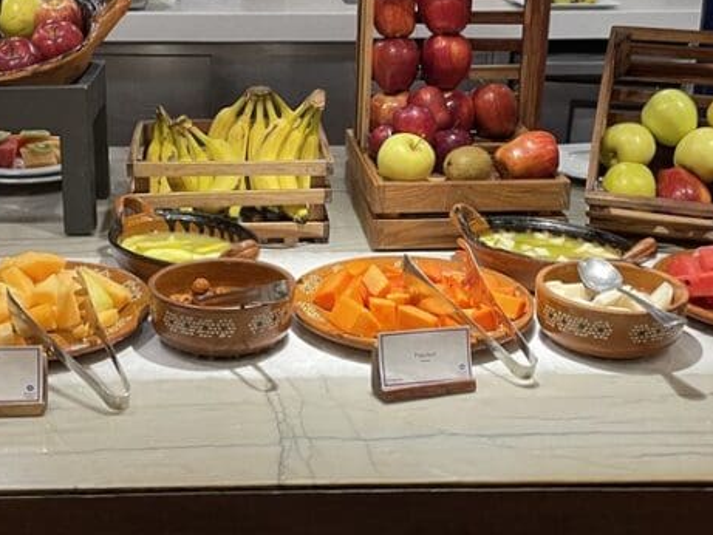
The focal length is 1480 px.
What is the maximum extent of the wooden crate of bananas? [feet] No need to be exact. It measures roughly 1 foot.
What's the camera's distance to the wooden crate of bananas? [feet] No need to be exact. I'd say 6 feet.
